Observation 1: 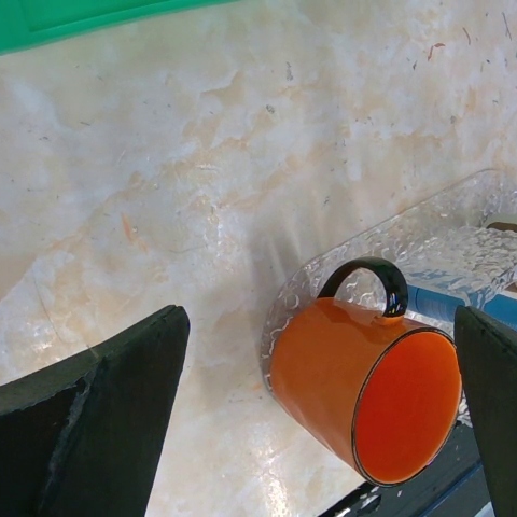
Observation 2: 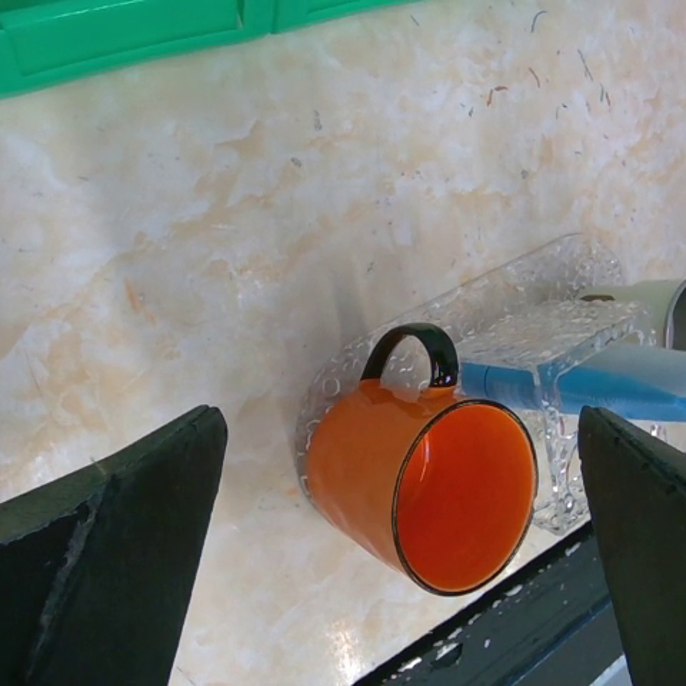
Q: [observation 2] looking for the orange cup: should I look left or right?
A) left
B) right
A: B)
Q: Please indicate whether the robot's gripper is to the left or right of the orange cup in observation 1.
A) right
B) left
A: B)
